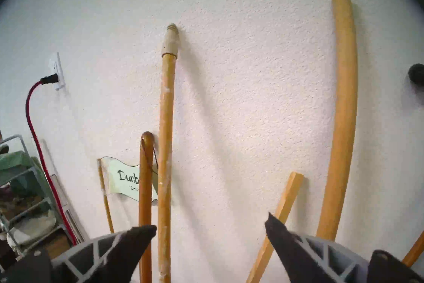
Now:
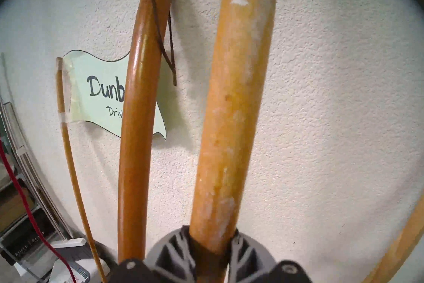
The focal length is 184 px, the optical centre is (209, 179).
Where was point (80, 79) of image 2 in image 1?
[113, 171]
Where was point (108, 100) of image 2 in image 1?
[130, 183]
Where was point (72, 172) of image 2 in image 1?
[110, 221]
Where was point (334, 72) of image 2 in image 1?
[222, 169]
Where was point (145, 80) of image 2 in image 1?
[147, 184]
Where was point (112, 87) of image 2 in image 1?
[131, 177]
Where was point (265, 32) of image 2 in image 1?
[168, 189]
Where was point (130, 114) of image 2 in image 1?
[142, 198]
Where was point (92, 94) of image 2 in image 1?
[121, 179]
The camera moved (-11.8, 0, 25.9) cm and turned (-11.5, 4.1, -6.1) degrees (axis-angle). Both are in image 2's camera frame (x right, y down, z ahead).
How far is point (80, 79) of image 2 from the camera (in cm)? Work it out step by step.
Match in image 1: (113, 171)
Lens distortion: too large to triangulate
Depth by eye ≈ 28.2 cm
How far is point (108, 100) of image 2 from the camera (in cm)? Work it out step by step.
Match in image 1: (130, 183)
Lens distortion: too large to triangulate
Depth by eye ≈ 28.4 cm
